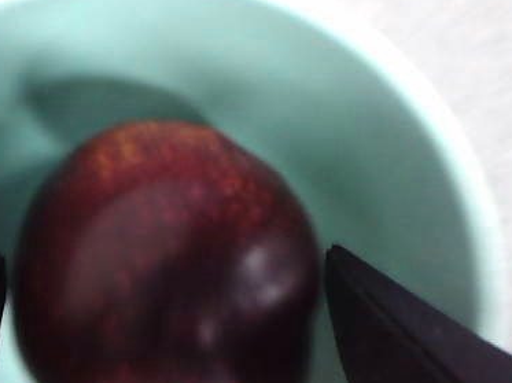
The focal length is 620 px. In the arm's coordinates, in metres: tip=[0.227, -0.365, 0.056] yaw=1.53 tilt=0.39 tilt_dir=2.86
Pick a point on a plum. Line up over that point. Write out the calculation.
Plum: pixel (165, 283)
Where the gripper would land: (173, 267)
Offset right in the picture ~ -0.004 m
Offset up in the picture ~ 0.004 m
Picture right, in the arm's axes = (cos(yaw), sin(yaw)) = (cos(1.53), sin(1.53)) = (0.041, 0.999)
Picture up, in the arm's axes = (-sin(yaw), cos(yaw)) = (-0.999, 0.041)
Move = offset right * picture right + offset up * picture up = -0.004 * (0.041, 0.999) + 0.004 * (-0.999, 0.041) = (-0.004, -0.004) m
Goal = tip + move = (0.227, -0.365) + (-0.004, -0.004) = (0.223, -0.369) m
Length of the move = sqrt((-0.004)**2 + (-0.004)**2) = 0.006 m
Lined up before the move (within 0.02 m)? 0.006 < 0.02, so yes
